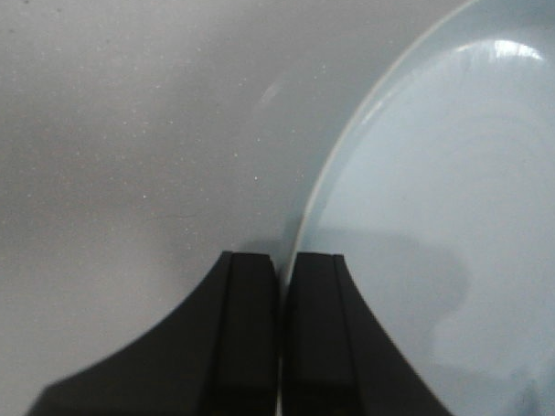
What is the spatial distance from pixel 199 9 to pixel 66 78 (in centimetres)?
4.9

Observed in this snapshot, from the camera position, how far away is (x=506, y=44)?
0.149m

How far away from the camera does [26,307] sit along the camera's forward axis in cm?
16.3

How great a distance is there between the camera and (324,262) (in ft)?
0.368

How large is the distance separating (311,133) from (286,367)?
10.2cm

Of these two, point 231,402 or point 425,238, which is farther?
point 425,238

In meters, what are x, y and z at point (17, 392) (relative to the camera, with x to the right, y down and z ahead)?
(-0.095, 0.067, 0.170)

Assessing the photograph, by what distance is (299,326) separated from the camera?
0.284ft

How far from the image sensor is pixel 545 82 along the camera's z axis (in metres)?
0.160

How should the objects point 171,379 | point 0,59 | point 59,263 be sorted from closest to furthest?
point 171,379 → point 0,59 → point 59,263

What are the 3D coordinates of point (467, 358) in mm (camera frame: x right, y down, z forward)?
(78, 61, 187)

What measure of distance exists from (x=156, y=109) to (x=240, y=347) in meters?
0.100

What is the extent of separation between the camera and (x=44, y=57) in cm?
14.3

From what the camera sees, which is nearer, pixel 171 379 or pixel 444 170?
pixel 171 379

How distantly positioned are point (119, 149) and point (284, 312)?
0.291ft

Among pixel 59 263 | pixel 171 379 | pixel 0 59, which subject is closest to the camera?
pixel 171 379

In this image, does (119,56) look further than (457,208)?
No

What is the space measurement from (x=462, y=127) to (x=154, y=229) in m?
0.116

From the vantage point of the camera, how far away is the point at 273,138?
165mm

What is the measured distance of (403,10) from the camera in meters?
0.163

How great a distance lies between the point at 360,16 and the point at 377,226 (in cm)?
7.6

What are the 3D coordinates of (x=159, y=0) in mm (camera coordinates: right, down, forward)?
(-39, -68, 146)

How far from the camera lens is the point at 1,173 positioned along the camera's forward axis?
0.150 metres
